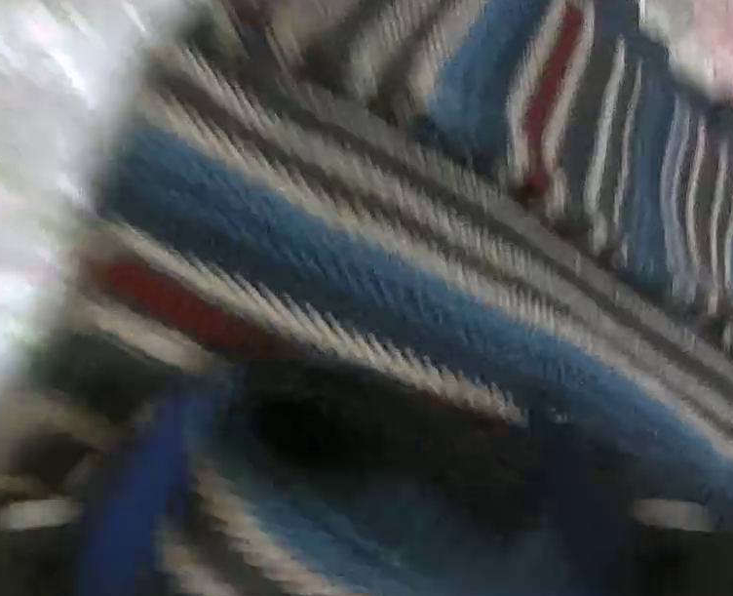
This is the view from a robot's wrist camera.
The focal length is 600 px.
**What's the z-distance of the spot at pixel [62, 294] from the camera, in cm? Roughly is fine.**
around 14 centimeters

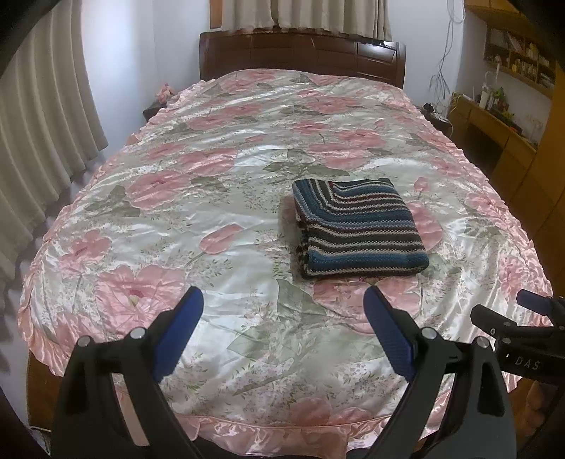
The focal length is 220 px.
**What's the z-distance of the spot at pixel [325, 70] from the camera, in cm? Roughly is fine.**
around 141 centimeters

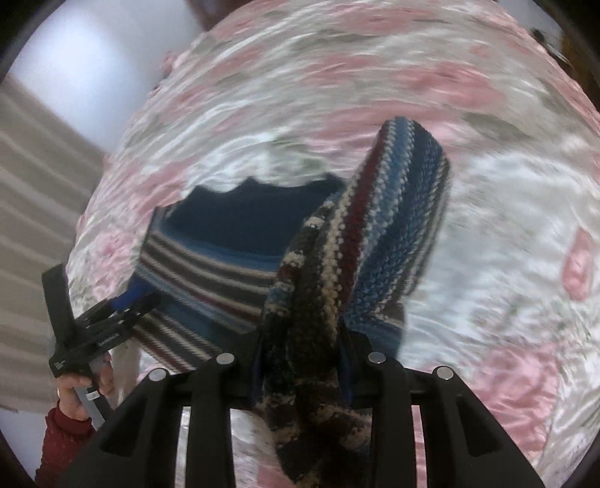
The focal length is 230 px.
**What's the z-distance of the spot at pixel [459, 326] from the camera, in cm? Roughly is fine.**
around 17 centimeters

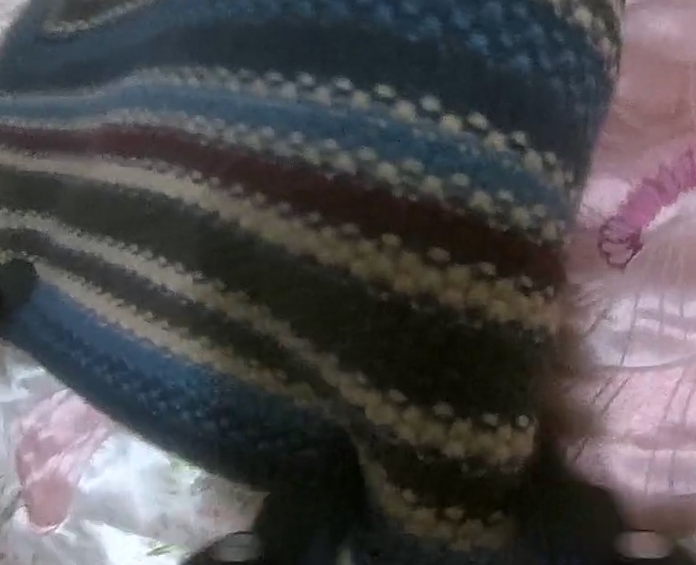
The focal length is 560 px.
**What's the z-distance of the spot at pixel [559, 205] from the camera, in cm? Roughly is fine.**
around 9 centimeters

